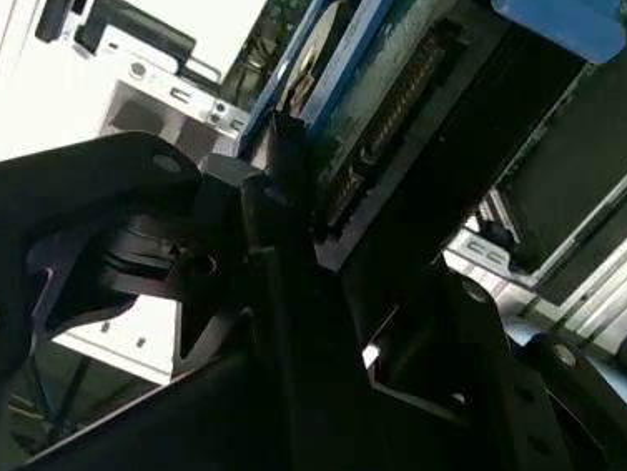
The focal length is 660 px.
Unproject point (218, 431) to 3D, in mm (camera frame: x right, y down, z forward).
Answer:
(-10, 22, 73)

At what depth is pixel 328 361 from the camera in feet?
0.26

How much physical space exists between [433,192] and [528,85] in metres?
0.02

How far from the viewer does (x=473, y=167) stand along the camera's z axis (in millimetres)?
110

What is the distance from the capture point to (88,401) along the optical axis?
1716 mm

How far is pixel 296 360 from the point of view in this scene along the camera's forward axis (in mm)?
78

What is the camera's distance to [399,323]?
127mm

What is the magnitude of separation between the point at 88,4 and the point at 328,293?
306 mm

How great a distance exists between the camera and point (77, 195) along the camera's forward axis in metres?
0.09

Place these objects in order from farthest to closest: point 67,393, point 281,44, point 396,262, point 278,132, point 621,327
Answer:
point 67,393, point 621,327, point 281,44, point 278,132, point 396,262

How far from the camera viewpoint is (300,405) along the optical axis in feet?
0.24

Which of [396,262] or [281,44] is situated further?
[281,44]

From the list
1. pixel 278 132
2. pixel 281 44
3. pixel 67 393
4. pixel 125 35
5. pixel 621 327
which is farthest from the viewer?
pixel 67 393

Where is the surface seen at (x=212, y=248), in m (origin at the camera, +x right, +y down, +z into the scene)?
(-0.018, 0.002, 0.115)

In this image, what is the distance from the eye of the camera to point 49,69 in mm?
536

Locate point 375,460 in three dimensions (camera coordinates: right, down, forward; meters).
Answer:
(0.007, 0.024, 0.071)

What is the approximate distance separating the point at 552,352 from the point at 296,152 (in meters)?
0.06

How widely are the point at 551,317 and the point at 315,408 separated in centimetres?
64.3

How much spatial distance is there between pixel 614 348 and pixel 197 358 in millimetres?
681

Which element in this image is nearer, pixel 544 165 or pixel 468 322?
pixel 468 322

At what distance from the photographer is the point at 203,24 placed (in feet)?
1.17

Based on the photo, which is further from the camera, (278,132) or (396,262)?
(278,132)

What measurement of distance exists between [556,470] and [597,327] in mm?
649
